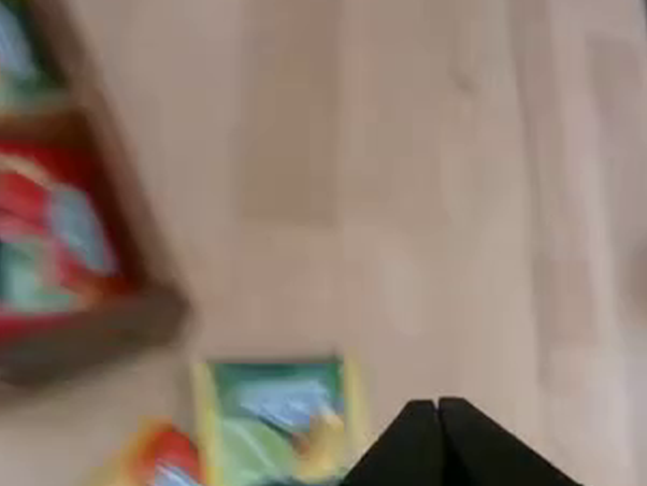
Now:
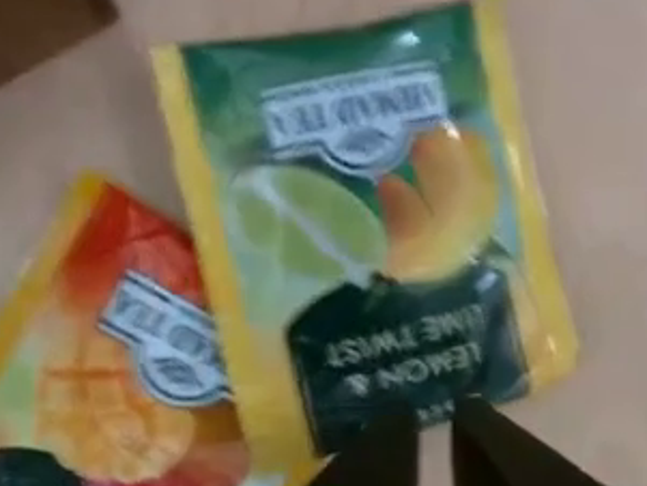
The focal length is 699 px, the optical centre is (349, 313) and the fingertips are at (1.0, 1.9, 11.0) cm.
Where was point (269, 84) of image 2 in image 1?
[249, 382]
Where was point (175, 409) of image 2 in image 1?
out of view
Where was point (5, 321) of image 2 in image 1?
[96, 481]
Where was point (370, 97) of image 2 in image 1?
[294, 394]
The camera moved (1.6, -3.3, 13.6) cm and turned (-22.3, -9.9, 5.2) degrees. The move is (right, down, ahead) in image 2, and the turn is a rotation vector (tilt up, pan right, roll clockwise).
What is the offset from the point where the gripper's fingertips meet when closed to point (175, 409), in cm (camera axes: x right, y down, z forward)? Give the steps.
In image 1: out of view, so can't triangulate
Depth ≈ 12.5 cm
Right of the camera = (x - centre x) * depth / focal length = (175 - 349) * 12.5 / 699 = -3.1 cm
Down from the camera = (y - centre y) * depth / focal length = (409 - 313) * 12.5 / 699 = 1.7 cm
Offset = (right, down, depth) - fingertips = (-3.1, 1.7, 12.5) - (1.0, 1.9, 11.0) = (-4.1, -0.2, 1.5) cm
If I closed now, would that point be between the fingertips? maybe
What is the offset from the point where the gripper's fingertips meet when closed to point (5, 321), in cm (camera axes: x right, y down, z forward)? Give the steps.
In image 1: (96, 481)
Lens distortion: small
Corrected for the turn = (96, 481) rotated by (22.3, 9.9, -5.2) degrees = (234, 219)
Parallax in x = 234 - 5 = 229 px
Pixels from centre = 234 - 349 = -115 px
Depth = (focal length * move right - pixels from centre * move ahead) / parallax = (699 * 1.6 - (-115) * 13.6) / 229 = (1118.4 - (-1564)) / 229 = 2682.4 / 229 = 11.7 cm
Right of the camera = (x - centre x) * depth / focal length = (5 - 349) * 11.7 / 699 = -5.8 cm
Down from the camera = (y - centre y) * depth / focal length = (321 - 313) * 11.7 / 699 = 0.1 cm
Offset = (right, down, depth) - fingertips = (-5.8, 0.1, 11.7) - (1.0, 1.9, 11.0) = (-6.8, -1.8, 0.7) cm
If I closed now, would that point be between the fingertips? no
